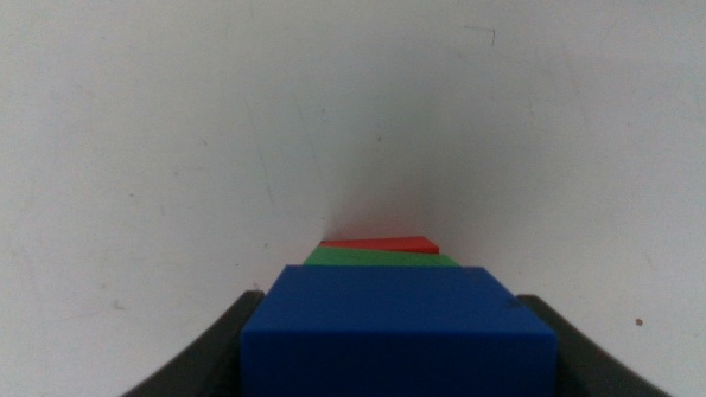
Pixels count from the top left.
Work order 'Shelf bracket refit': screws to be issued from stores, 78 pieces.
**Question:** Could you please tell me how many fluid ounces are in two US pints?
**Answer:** 32 US fluid ounces

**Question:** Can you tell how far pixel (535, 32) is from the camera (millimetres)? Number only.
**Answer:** 267

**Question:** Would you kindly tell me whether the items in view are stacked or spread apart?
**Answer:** They appear to be stacked.

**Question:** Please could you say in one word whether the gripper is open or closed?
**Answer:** Closed

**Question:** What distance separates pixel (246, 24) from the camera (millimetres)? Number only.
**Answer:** 258

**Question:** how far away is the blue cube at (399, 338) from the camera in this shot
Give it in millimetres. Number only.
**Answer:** 98

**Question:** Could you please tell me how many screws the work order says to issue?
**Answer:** 78 pieces

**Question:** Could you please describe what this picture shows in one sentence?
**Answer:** A blue block sits between two dark gripper fingers, with a green and a red block partly visible beneath it, above a scuffed white surface.

